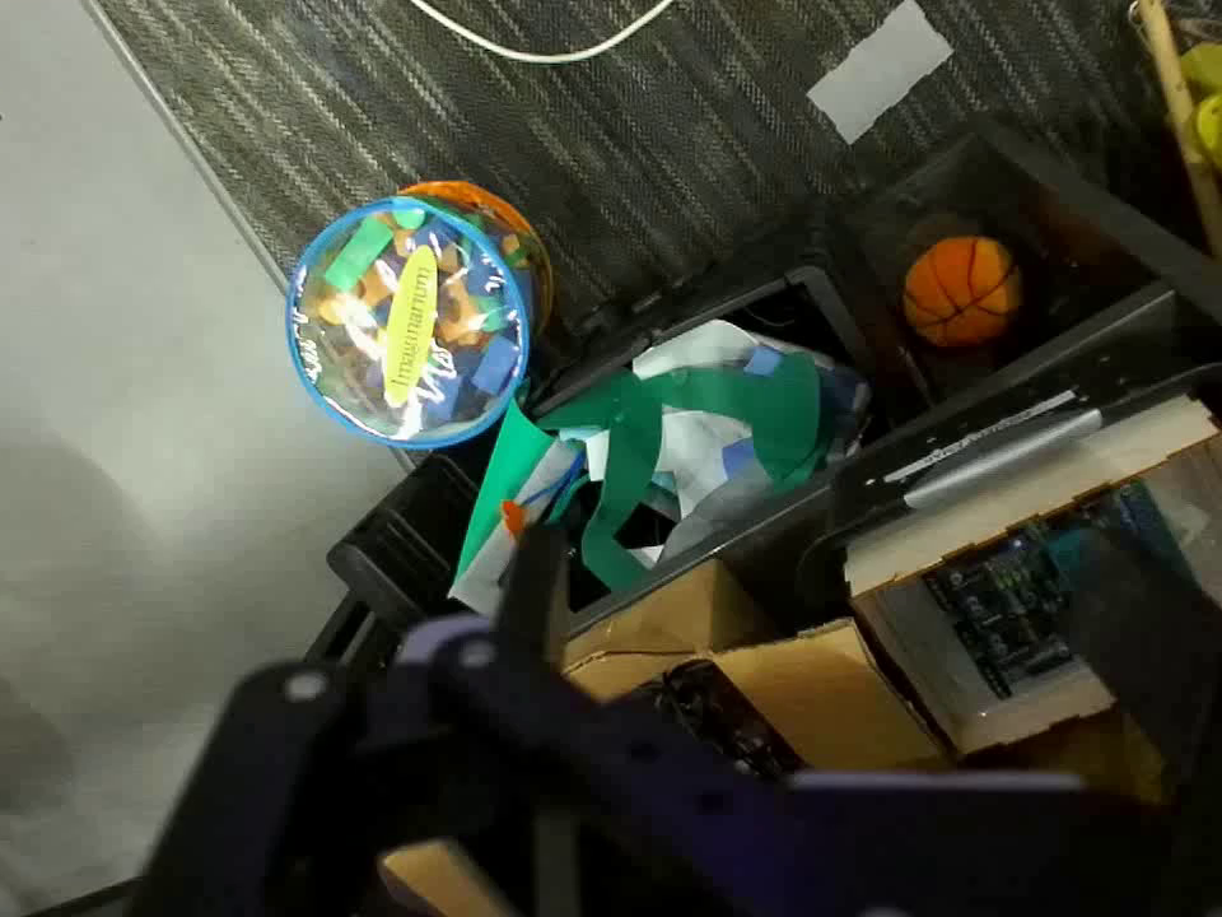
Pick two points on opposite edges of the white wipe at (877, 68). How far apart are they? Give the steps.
Real size ≈ 9.6 cm
Endpoints: (856, 44), (903, 97)
Apparent size = √((903 - 856)² + (97 - 44)²) = 71 px
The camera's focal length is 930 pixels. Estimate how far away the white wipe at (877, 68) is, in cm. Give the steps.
Distance from the camera = focal length × real size / apparent size = 930 × 9.6 / 71 = 125.7 cm
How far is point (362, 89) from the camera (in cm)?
138.3
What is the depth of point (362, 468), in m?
1.734
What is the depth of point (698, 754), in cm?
9.0
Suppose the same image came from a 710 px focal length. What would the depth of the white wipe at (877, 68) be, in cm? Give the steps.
Distance from the camera = focal length × real size / apparent size = 710 × 9.6 / 71 = 96.0 cm
